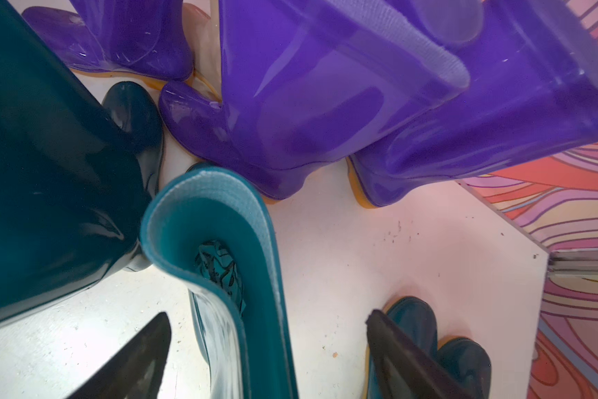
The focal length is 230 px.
the purple boot located at (x=534, y=108) gripper-relative location = 22.0 centimetres right, 6.0 centimetres up, 14.3 centimetres forward
